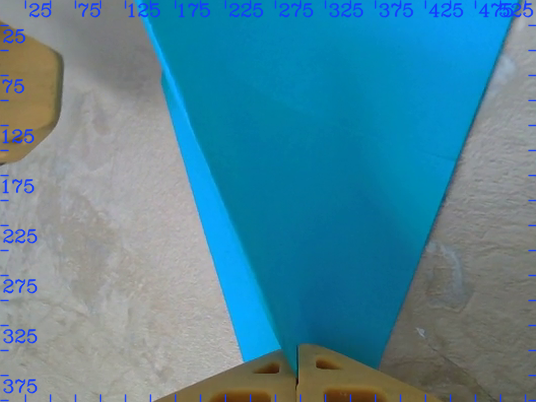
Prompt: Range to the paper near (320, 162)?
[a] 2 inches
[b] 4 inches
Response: b

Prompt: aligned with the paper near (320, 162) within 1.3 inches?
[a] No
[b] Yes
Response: a

